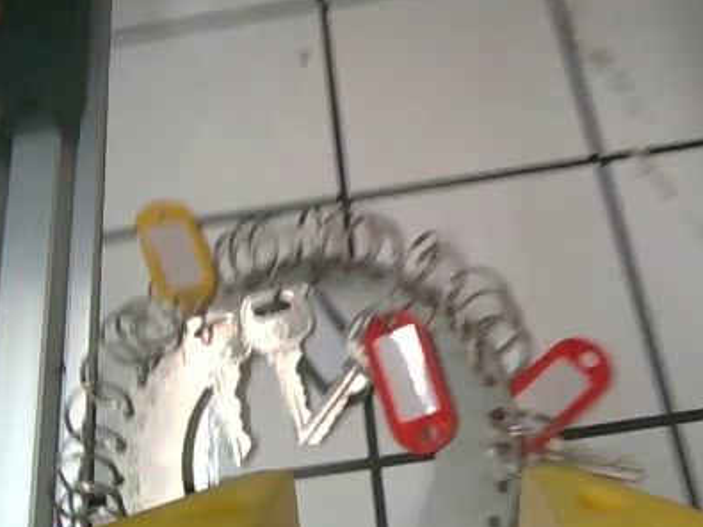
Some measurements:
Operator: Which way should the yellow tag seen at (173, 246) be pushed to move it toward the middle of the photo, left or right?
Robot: Right.
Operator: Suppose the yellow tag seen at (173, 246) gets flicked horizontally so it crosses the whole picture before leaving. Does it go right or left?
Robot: Right.
